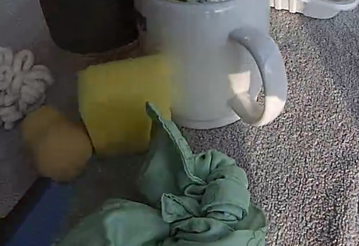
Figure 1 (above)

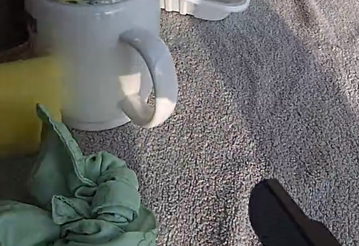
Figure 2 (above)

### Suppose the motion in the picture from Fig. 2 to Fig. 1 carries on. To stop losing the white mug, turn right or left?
Right

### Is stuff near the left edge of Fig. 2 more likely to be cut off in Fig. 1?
No

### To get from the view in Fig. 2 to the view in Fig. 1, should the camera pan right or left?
Left

